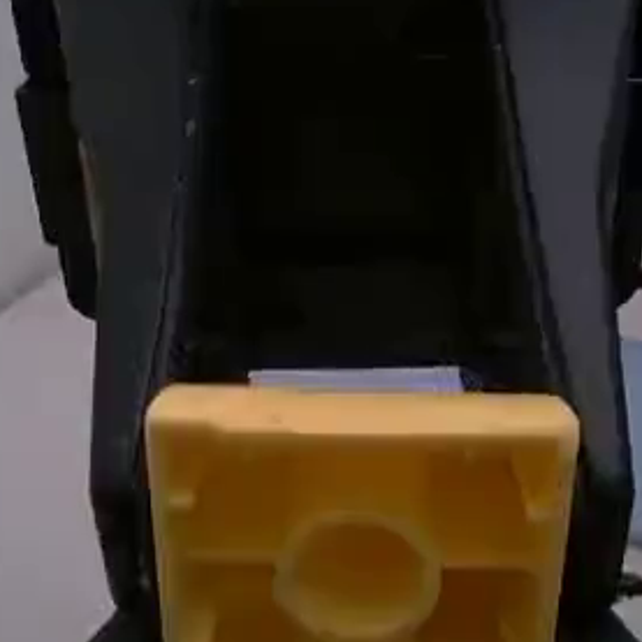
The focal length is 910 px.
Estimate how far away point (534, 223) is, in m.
0.088
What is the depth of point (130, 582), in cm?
7.7
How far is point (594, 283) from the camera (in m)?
0.083
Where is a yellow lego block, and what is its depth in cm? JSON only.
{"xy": [365, 603], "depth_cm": 7.1}
